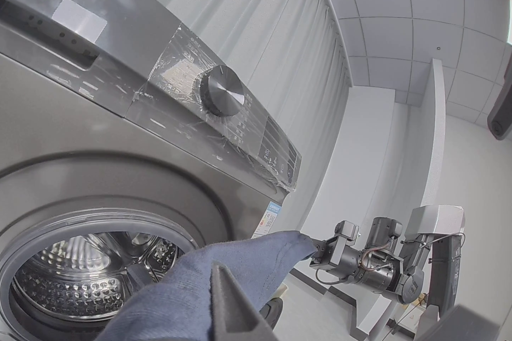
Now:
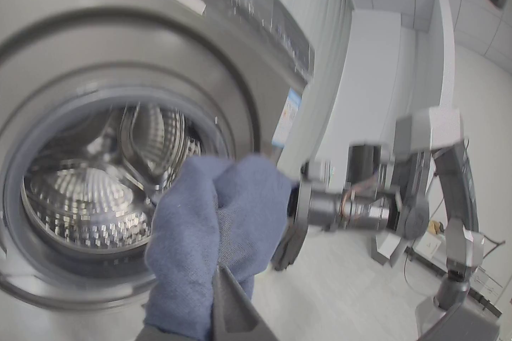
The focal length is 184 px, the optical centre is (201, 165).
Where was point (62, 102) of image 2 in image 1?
[56, 225]
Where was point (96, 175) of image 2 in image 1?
[79, 239]
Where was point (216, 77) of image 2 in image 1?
[197, 203]
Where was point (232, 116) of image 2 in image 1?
[208, 233]
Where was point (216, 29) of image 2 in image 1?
[203, 167]
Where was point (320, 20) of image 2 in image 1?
[316, 101]
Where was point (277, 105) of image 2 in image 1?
[254, 218]
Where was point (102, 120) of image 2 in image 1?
hidden
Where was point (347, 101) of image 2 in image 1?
[335, 177]
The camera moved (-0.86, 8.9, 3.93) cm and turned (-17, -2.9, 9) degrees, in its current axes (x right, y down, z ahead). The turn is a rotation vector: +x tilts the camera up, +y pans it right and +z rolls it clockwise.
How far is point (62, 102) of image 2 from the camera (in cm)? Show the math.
Match in image 1: (56, 225)
Lens distortion: too large to triangulate
Depth by eye ≈ 13.2 cm
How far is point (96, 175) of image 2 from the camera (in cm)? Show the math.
Match in image 1: (79, 239)
Lens distortion: too large to triangulate
Depth by eye ≈ 46.0 cm
